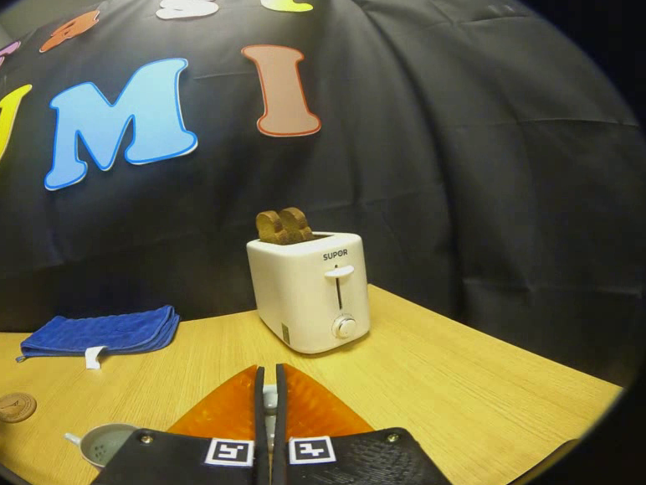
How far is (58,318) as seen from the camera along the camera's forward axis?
1.121ft

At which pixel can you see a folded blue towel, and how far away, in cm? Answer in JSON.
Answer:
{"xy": [97, 334], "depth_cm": 32.1}

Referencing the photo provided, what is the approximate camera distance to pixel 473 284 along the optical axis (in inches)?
18.81

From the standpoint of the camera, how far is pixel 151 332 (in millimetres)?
352

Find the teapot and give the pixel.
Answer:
(105,444)

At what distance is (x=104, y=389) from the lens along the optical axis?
0.20 metres

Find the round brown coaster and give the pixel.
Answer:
(14, 406)

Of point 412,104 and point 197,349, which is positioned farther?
point 412,104

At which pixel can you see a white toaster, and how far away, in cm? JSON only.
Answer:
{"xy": [310, 291], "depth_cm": 30.0}

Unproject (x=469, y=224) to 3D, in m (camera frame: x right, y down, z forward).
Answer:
(0.297, -0.043, 0.476)

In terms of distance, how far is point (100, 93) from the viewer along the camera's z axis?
13.16 inches

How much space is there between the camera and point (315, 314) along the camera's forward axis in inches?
11.93

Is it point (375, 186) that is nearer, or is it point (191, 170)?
point (191, 170)

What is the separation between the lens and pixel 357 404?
208 millimetres

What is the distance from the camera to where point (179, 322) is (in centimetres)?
45.8

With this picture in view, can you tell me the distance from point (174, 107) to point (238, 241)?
350 mm

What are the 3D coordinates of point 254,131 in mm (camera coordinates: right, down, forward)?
(-131, -268, 504)

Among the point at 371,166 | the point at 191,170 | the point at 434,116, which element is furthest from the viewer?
the point at 371,166

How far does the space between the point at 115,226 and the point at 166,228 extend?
106 millimetres

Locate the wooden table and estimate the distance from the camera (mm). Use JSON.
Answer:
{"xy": [461, 388], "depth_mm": 198}

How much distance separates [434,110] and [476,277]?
0.40 m

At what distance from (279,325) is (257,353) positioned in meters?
0.06
